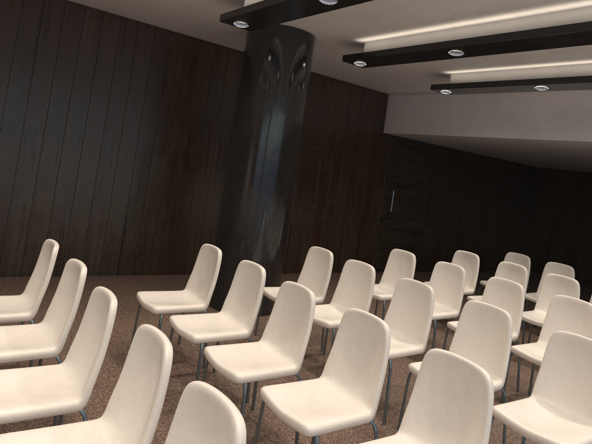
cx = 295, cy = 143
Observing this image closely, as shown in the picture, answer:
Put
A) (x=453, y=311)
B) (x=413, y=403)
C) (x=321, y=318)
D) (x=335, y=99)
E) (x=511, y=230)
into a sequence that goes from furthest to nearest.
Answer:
1. (x=511, y=230)
2. (x=335, y=99)
3. (x=453, y=311)
4. (x=321, y=318)
5. (x=413, y=403)

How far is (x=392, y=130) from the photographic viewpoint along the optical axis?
346 inches

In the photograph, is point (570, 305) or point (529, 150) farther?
point (529, 150)

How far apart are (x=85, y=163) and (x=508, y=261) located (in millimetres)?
5767

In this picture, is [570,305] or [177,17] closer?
[570,305]

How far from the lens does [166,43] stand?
6.50 metres

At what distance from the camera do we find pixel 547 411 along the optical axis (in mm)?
2919

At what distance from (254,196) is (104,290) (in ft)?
9.63

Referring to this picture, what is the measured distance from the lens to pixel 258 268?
3.68m

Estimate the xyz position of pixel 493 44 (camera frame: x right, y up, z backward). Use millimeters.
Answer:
(1694, 849, -4347)

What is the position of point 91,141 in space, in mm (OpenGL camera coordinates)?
(-2427, 28, -6017)

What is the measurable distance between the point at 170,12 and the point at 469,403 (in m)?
4.83

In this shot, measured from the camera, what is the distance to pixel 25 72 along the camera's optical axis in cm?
557

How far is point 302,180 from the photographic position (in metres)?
7.92

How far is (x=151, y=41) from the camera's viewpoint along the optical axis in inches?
252

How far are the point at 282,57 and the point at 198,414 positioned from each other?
168 inches

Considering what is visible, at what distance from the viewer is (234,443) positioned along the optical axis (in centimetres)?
144

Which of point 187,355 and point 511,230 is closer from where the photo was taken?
point 187,355

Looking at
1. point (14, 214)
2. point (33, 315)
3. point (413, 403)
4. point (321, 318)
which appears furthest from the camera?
point (14, 214)

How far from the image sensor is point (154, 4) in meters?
5.44

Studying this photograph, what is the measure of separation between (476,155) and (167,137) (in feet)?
22.3

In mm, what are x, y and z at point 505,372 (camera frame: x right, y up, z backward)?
(1342, -1466, -3245)

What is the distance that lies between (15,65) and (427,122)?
5853 mm
